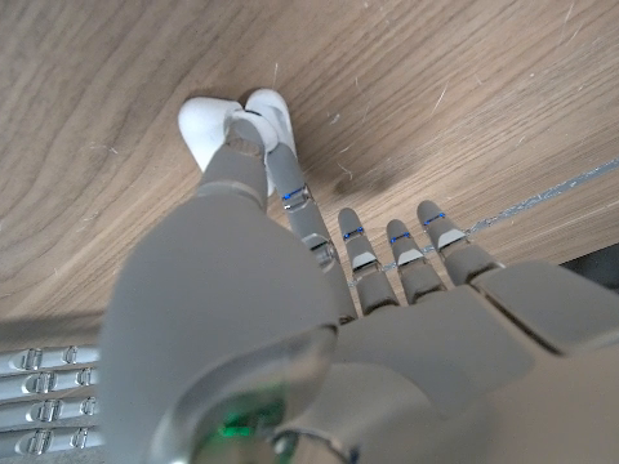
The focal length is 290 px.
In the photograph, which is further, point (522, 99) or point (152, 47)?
point (522, 99)

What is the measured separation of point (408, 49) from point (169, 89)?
0.117 m

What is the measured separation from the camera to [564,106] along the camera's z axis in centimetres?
18.0

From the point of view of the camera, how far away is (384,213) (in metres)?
0.252

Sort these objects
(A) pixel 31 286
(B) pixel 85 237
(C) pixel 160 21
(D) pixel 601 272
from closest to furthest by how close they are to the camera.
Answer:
(C) pixel 160 21, (B) pixel 85 237, (A) pixel 31 286, (D) pixel 601 272

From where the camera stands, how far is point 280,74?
0.144 m

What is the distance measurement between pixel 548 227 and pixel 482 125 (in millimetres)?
232

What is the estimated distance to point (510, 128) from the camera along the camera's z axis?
0.190m

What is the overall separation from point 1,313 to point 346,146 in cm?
34.4

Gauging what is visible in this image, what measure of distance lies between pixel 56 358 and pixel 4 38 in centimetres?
26.5

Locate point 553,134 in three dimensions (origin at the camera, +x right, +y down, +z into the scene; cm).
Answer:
(18.3, -6.7, 20.0)

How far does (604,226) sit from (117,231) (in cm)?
54.7

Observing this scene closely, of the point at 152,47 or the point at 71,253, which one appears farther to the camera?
the point at 71,253

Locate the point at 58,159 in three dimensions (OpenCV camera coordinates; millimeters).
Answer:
(-133, -36, 168)

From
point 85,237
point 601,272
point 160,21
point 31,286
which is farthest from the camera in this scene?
point 601,272

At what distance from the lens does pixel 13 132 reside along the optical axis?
153mm

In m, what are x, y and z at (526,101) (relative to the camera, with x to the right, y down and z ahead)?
(0.139, -0.077, 0.173)

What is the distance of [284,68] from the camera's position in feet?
0.468

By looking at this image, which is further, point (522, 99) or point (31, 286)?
point (31, 286)

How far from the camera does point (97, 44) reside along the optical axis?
0.416 feet

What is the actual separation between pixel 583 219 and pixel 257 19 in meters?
0.415

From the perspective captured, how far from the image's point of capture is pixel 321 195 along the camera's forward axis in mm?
220

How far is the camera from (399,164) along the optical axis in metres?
0.205
